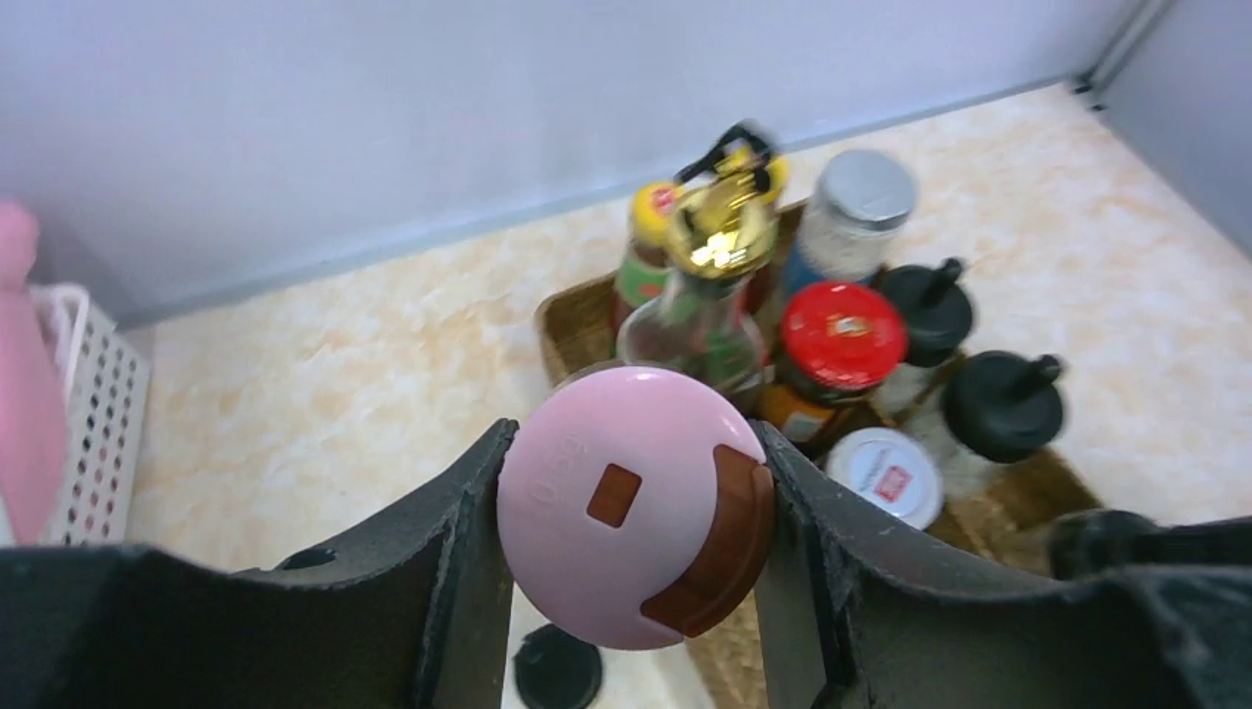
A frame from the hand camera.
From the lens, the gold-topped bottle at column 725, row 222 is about 20.5 cm away.
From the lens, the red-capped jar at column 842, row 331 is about 34.2 cm away.
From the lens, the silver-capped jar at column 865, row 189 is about 37.6 cm away.
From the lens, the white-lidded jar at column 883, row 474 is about 34.6 cm away.
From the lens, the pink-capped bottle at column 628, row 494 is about 10.5 cm away.
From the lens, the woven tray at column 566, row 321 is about 46.5 cm away.
